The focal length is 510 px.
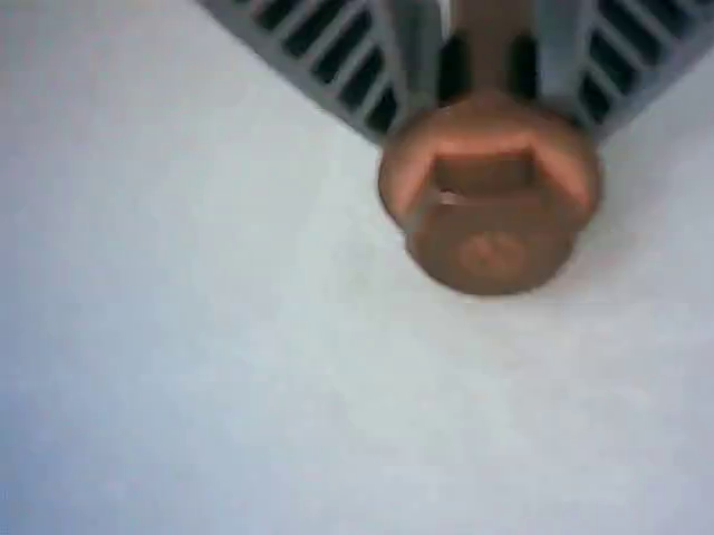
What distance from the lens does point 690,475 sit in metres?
0.183

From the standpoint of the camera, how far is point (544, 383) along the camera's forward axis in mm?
183

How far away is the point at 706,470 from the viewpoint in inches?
7.16

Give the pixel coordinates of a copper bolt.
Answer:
(488, 205)
